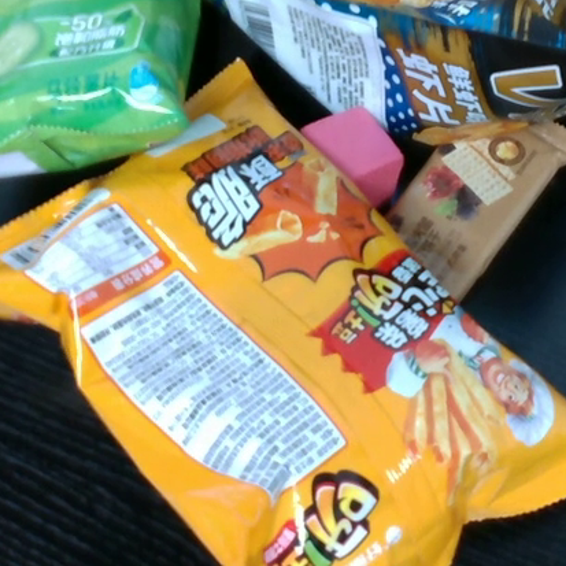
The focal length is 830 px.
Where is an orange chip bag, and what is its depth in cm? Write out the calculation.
Pixel: (259, 347)
Endpoints: (158, 490), (404, 244)
Span in the image = √((404 − 158)² + (490 − 244)²) = 348 px
Physical span ≈ 13.3 cm
Depth = focal length × physical span ÷ span in the image = 830 × 13.3 ÷ 348 = 31.7 cm
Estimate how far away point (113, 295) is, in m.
0.306
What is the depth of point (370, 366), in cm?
29.9
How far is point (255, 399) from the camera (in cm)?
29.2
